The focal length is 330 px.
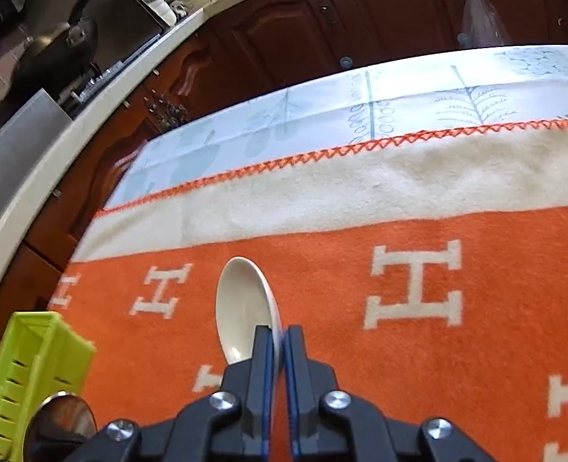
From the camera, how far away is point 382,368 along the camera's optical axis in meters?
0.13

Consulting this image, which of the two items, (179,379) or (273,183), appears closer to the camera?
(179,379)

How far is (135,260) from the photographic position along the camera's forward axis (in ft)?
0.88

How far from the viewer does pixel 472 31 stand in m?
0.67

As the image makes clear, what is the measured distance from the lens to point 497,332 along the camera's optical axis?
0.11 metres

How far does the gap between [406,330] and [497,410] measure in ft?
0.18

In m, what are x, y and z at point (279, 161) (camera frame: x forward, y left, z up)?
(0.256, 0.004, 0.055)

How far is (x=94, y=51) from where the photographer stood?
0.65m

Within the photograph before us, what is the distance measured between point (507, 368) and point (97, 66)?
0.95 m

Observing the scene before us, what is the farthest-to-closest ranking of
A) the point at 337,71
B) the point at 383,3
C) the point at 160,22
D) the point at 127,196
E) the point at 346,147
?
the point at 337,71 > the point at 160,22 > the point at 383,3 > the point at 127,196 > the point at 346,147

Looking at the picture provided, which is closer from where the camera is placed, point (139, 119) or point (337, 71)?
point (139, 119)

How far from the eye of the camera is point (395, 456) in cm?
5.4

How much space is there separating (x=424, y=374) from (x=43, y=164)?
508 millimetres

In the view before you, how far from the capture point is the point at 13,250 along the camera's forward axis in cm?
32.8

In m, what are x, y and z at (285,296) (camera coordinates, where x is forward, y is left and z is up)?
(0.175, -0.001, -0.035)

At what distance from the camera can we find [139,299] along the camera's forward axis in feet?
0.76

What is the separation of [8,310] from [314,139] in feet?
1.43

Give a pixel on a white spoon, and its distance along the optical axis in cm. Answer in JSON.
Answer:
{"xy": [246, 309], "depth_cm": 13.8}
